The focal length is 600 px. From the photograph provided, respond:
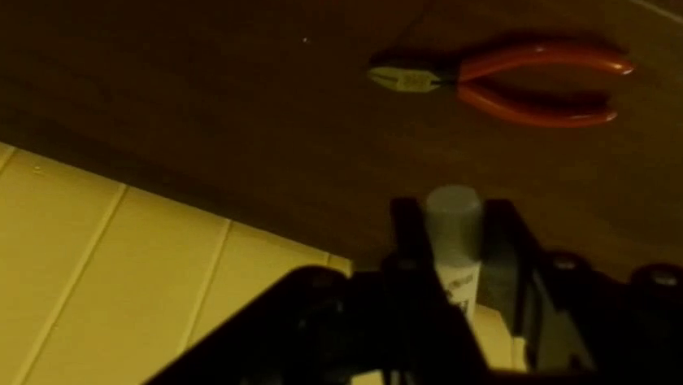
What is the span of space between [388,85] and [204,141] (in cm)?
13.5

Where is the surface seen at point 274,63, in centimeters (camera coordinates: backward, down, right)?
(-32.1, -7.0, -3.6)

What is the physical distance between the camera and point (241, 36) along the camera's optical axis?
0.310 metres

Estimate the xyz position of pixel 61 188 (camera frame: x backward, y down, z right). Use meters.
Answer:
(-0.420, -0.003, -0.195)

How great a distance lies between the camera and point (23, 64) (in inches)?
14.00

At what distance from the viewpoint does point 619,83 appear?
29.2 cm

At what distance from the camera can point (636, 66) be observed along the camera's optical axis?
0.284m

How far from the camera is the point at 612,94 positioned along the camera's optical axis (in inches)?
11.75

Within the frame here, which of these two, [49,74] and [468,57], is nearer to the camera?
[468,57]

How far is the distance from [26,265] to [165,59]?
16.7 cm

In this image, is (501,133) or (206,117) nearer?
(501,133)

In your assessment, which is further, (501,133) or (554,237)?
(554,237)

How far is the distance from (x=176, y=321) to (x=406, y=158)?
0.187m

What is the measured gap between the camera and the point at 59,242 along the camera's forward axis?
40.0cm

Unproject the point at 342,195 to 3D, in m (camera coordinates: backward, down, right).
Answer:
(-0.399, 0.002, 0.001)

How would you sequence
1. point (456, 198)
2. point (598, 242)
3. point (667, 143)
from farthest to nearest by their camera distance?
point (598, 242), point (667, 143), point (456, 198)

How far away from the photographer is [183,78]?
1.122 ft

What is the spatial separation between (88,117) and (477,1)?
25.4cm

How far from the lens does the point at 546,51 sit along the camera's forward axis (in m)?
0.279

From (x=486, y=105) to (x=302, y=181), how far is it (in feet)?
0.461

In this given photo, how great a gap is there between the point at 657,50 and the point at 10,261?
1.276 feet

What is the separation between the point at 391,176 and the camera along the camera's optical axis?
0.376 meters

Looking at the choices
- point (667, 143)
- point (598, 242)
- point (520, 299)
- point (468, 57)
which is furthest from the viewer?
point (598, 242)
